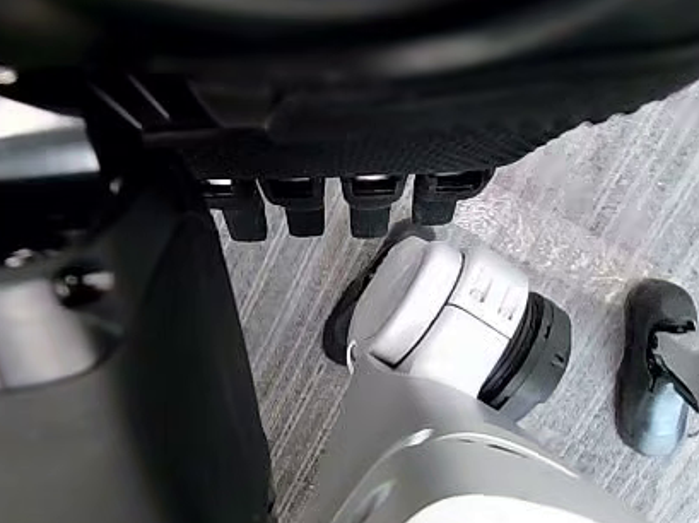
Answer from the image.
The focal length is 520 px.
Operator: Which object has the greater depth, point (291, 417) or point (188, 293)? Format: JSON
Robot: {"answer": "point (291, 417)"}
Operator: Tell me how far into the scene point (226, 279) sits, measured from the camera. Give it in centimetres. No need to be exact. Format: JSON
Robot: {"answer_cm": 7}
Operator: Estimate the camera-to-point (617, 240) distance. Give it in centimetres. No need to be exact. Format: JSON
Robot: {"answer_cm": 60}
